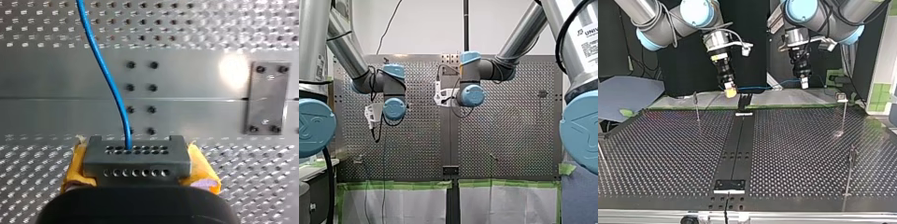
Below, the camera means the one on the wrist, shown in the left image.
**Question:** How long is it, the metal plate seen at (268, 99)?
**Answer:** 97 mm.

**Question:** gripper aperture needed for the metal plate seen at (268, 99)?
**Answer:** 49 mm.

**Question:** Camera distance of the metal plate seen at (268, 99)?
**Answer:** 400 mm.

